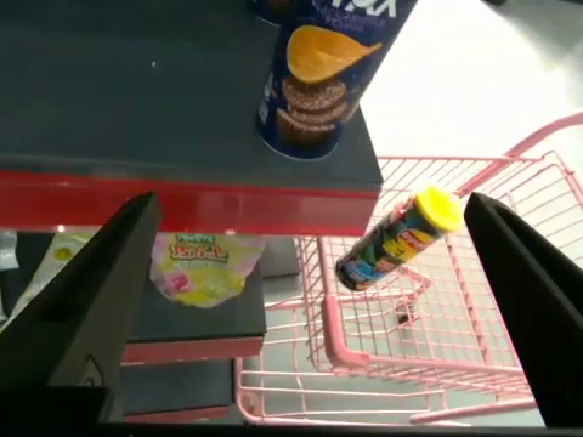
**Distance from camera: which is greater, the surface at <349, 387> or the surface at <72, 348>? Tell me briefly.**
The surface at <349, 387> is the farther one.

**How far off is the surface at <222, 255> from whoever took this picture, in millimetres? Tell me briefly.**
542 millimeters from the camera.

**Which would the camera see as farther away: the surface at <364, 37> or the surface at <386, 79>? Tell me briefly.**
The surface at <386, 79> is further away.

**Tell me the distance from the viewpoint to the surface at <372, 43>. (Unit: millimetres) Tell me briefly.**
The depth is 214 millimeters.

